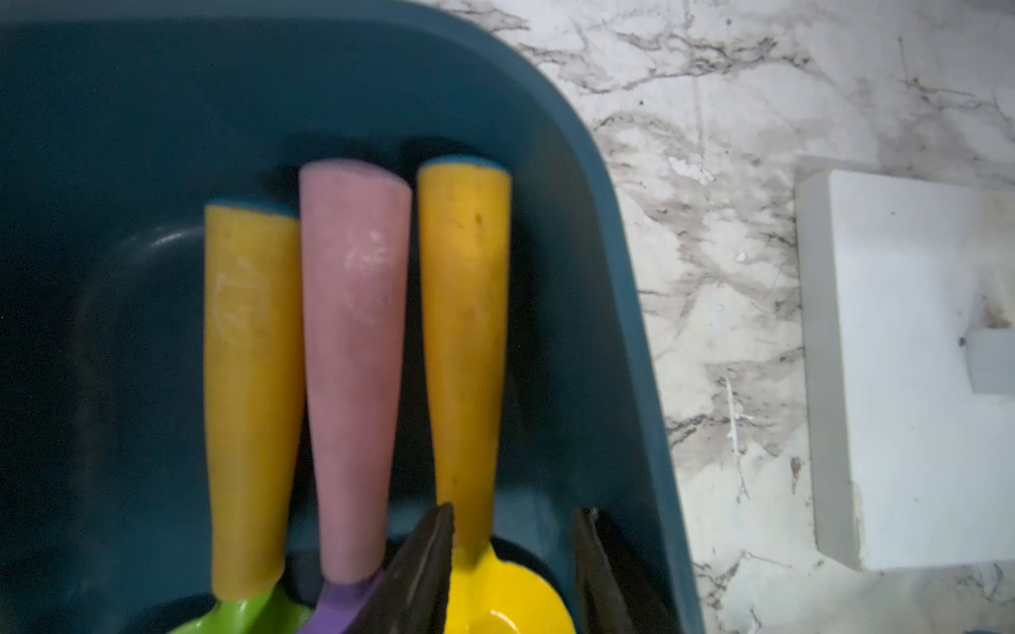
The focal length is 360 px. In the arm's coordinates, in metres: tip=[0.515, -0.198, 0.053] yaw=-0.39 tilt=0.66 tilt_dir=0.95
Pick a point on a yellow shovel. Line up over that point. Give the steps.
Yellow shovel: at (464, 329)
Going straight down, the gripper lands at: (496, 491)
Gap right in the picture ≈ -0.013 m
Gap up in the picture ≈ 0.049 m
Picture right, in the arm's axes = (cos(yaw), sin(yaw)) = (cos(-0.39), sin(-0.39)) = (0.925, -0.380)
Picture up, in the arm's axes = (-sin(yaw), cos(yaw)) = (0.380, 0.925)
Move = gap right × picture right + gap up × picture up = -0.013 × (0.925, -0.380) + 0.049 × (0.380, 0.925) = (0.007, 0.050) m
New position = tip + move = (0.515, -0.198) + (0.007, 0.050) = (0.522, -0.148) m
Distance to move = √(0.007² + 0.050²) = 0.050 m
Lined up before the move (within 0.02 m)? 0.050 ≥ 0.02, so no
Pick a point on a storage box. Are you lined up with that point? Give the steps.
Storage box: at (576, 329)
Going straight down, the gripper lands at: (496, 491)
Gap right in the picture ≈ 0.015 m
Gap up in the picture ≈ 0.048 m
Picture right, in the arm's axes = (cos(yaw), sin(yaw)) = (cos(-0.39), sin(-0.39)) = (0.925, -0.380)
Picture up, in the arm's axes = (-sin(yaw), cos(yaw)) = (0.380, 0.925)
Move = gap right × picture right + gap up × picture up = 0.015 × (0.925, -0.380) + 0.048 × (0.380, 0.925) = (0.032, 0.039) m
New position = tip + move = (0.515, -0.198) + (0.032, 0.039) = (0.547, -0.159) m
Distance to move = √(0.032² + 0.039²) = 0.050 m
Lined up (within 0.02 m)? 0.050 ≥ 0.02, so no
